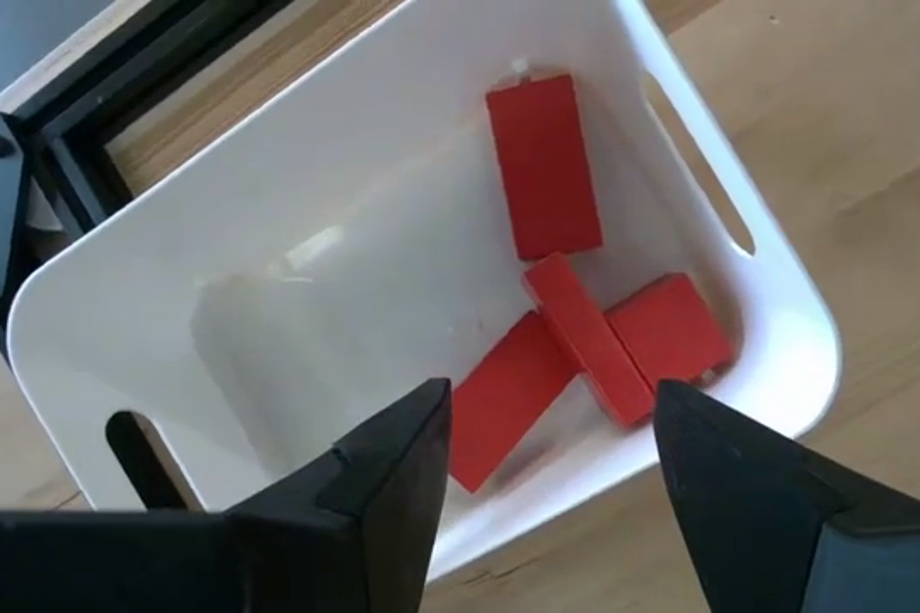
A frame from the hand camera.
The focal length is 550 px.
Prompt: pointing at the red block @ <532, 108>: required horizontal and vertical move
Answer in mm. A rough figure will do. Don't use digits.
Response: left three millimetres, up fifty-six millimetres

Prompt: Is the white bin @ <297, 281> to your left, gripper-wise?
Response: yes

Prompt: How far ahead of the fingertips, along the approach axis, is the red block @ <532, 108>? Answer in mm. A rough figure will do. Don't use digits.
Response: one hundred ten millimetres

Prompt: Advance the TCP 50 millimetres along its approach direction: would it remain short of the white bin @ <297, 281>?
Response: yes

